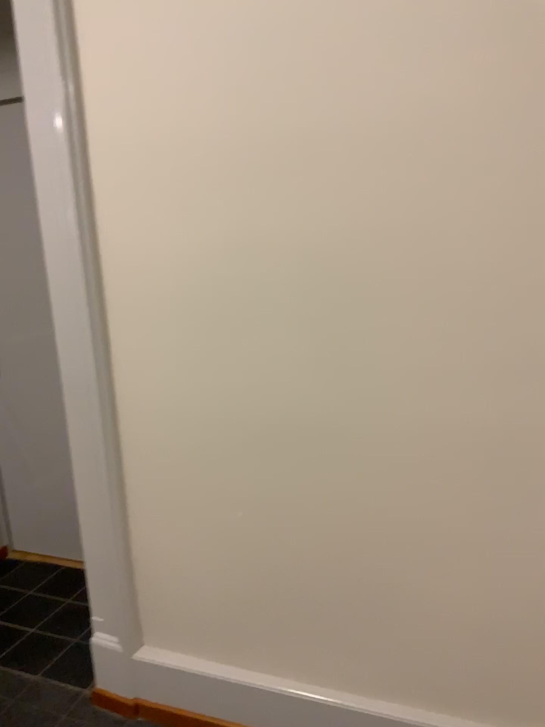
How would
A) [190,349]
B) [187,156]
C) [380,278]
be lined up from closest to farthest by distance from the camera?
[380,278]
[187,156]
[190,349]

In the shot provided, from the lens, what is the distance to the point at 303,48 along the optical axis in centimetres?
130

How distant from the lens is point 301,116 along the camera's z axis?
1.33 metres

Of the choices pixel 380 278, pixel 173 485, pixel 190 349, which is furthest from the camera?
pixel 173 485

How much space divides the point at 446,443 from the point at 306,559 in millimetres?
489

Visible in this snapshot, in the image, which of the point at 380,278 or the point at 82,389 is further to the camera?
the point at 82,389

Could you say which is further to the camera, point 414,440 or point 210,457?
point 210,457

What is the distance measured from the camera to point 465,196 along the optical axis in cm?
125

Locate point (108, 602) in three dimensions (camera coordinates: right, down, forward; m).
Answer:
(-0.49, 0.74, 1.81)

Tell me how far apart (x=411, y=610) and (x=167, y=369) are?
0.87 metres

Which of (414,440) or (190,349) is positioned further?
(190,349)

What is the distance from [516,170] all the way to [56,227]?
1106mm

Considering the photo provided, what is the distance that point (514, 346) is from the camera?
1.27 m

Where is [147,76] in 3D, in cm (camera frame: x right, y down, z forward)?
(-30, -67, 145)

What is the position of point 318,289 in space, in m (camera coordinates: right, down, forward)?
(0.11, -0.15, 1.40)

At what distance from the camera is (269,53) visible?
1.33m

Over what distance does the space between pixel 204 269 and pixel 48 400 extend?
4.80 feet

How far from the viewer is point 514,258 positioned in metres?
1.23

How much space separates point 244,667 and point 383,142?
1.43 meters

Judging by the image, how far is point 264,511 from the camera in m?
1.58

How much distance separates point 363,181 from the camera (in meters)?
1.32

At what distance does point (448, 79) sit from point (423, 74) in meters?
0.05

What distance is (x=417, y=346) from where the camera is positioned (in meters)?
1.35
